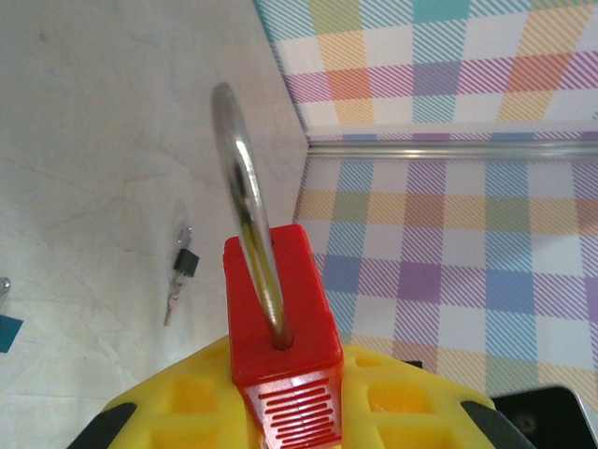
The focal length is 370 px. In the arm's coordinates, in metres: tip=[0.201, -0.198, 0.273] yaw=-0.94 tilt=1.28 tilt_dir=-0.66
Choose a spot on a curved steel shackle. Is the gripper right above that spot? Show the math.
Curved steel shackle: at (245, 196)
Going straight down, the gripper lands: left of the image
Gap right in the image ≈ -0.028 m, after correcting for the viewing angle (in raw pixels, the point is right of the landing spot)
Gap up in the image ≈ 0.045 m
Image right, in the arm's axes = (cos(yaw), sin(yaw)) = (cos(-0.94), sin(-0.94)) = (0.590, -0.808)
Image up, in the arm's axes = (-sin(yaw), cos(yaw)) = (0.808, 0.590)
Move = gap right * image right + gap up * image up = -0.028 * (0.590, -0.808) + 0.045 * (0.808, 0.590) = (0.020, 0.049) m
New position = tip + move = (0.201, -0.198) + (0.020, 0.049) = (0.221, -0.149) m
Length of the move = sqrt(0.020^2 + 0.049^2) = 0.053 m
Lined up (within 0.02 m)? 0.053 >= 0.02, so no
